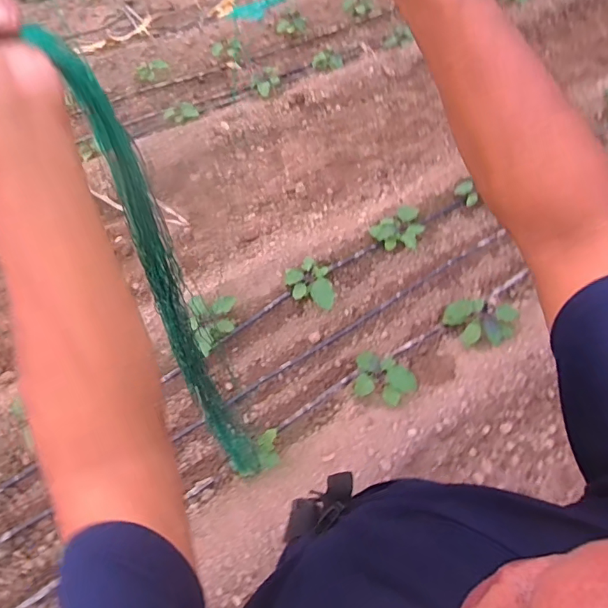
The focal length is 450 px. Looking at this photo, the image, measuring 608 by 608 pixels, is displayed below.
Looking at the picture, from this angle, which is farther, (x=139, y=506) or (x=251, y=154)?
(x=251, y=154)

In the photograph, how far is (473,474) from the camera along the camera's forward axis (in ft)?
5.132

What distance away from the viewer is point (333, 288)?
80.51 inches

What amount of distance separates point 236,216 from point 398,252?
82.3 cm

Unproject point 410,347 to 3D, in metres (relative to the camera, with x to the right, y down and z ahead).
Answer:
(0.444, 0.179, 1.852)

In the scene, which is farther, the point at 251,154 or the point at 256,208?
the point at 251,154

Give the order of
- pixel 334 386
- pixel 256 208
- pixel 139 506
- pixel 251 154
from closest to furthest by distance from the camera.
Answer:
pixel 139 506 < pixel 334 386 < pixel 256 208 < pixel 251 154

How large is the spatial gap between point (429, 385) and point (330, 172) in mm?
1289

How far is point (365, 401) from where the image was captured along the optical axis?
171.4cm

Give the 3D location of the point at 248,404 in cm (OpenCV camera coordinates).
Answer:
(-21.8, 39.2, 174.0)

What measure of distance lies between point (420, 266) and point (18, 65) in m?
1.984

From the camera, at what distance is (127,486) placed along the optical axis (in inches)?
12.18

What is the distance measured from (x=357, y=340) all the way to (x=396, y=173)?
1.018 meters

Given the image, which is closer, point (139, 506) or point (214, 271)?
point (139, 506)

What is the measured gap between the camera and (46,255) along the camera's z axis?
0.935ft

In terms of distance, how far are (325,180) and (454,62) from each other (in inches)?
83.70

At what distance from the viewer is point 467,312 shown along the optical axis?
182.4 cm

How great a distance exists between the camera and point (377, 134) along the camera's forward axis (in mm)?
2654

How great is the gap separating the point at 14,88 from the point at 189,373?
0.533 m

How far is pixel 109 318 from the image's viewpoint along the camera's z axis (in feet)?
1.047

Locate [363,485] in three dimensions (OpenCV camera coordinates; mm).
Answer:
(200, 607, 1493)

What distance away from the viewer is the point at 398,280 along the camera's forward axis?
206.0 centimetres

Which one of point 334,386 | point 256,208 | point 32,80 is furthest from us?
point 256,208
